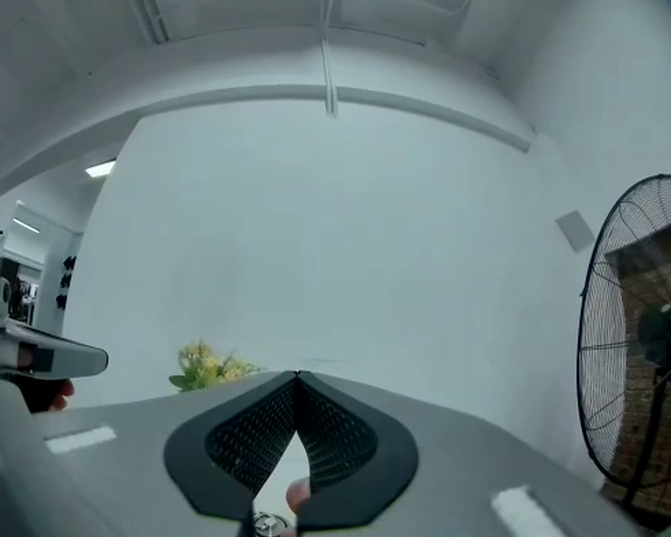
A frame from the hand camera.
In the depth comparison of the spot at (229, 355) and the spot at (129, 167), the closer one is the spot at (229, 355).
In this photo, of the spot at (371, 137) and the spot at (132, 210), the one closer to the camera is the spot at (132, 210).
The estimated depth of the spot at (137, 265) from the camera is 19.6 in.
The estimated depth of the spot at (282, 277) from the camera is 22.3 in.
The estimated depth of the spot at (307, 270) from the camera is 23.0 in.
